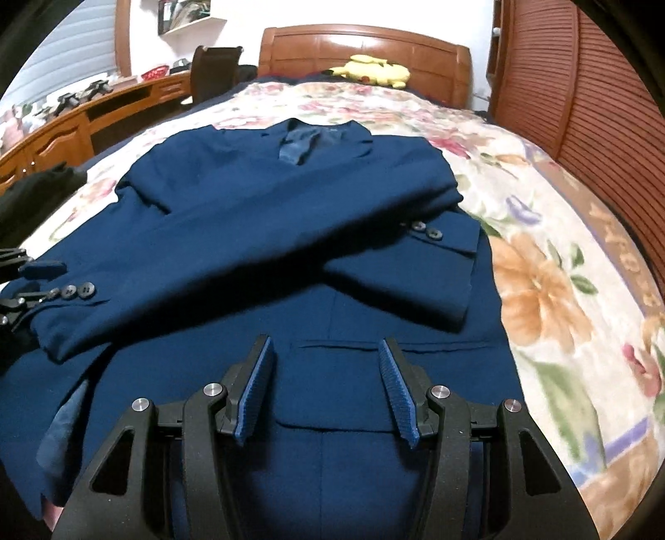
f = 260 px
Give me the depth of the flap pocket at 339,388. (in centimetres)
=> 10.8
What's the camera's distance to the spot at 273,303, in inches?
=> 5.7
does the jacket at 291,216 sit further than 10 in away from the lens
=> No.
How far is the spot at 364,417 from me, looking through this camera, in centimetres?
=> 9.7
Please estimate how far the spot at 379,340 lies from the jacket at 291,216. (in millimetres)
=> 97
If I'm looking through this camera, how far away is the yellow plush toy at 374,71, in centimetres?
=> 111.7
